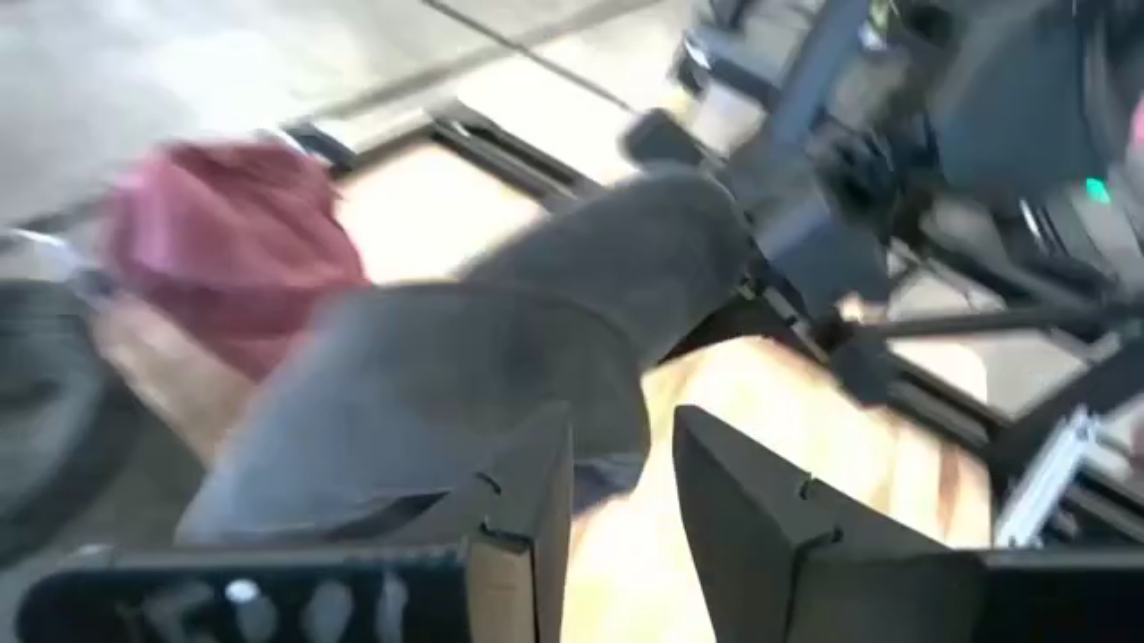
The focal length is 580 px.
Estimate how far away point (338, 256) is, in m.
0.426
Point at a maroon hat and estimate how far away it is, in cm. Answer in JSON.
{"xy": [233, 250], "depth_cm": 36.4}
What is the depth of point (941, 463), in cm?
59.0
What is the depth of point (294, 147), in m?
0.434
